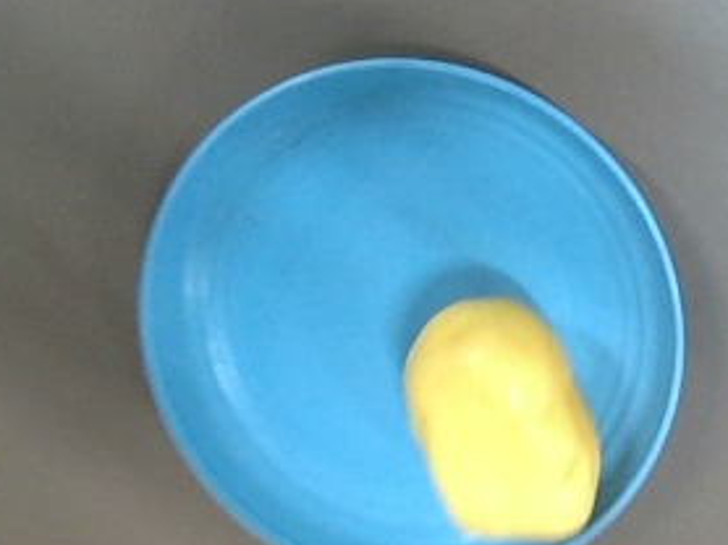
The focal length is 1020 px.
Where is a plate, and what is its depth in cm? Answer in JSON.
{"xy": [378, 192], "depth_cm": 37.1}
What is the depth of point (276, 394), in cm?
39.5
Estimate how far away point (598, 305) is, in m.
0.367
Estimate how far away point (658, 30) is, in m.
0.343
